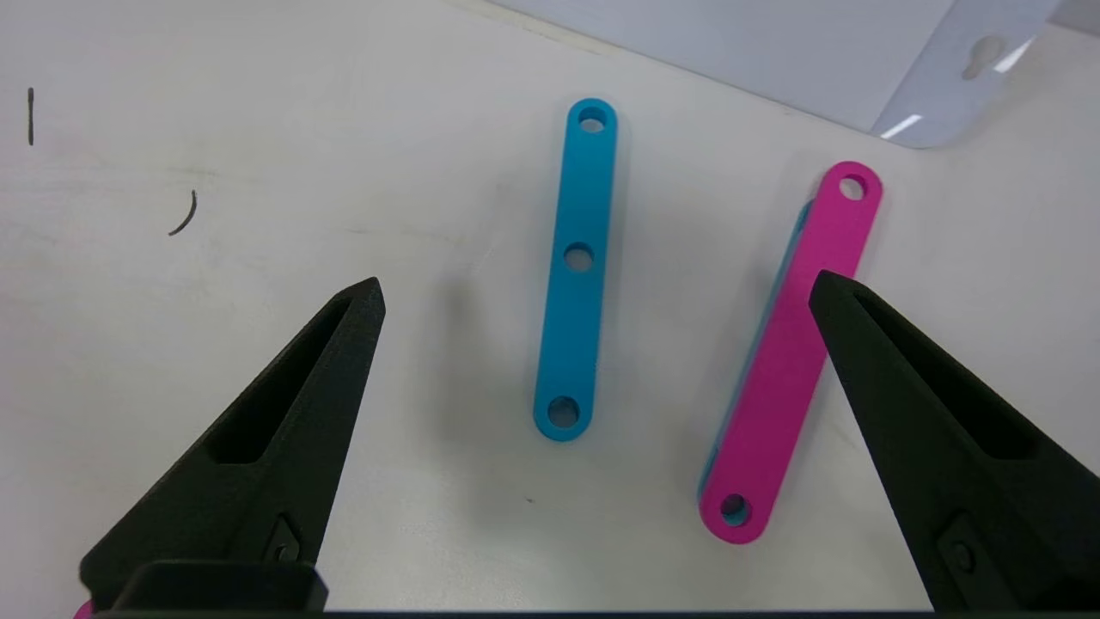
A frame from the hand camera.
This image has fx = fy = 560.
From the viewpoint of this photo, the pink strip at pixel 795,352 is 7 inches away.
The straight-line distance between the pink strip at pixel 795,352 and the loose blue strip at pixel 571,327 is 3 inches.
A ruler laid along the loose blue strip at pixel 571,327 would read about 5 inches.
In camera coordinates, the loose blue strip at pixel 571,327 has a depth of 7 inches.
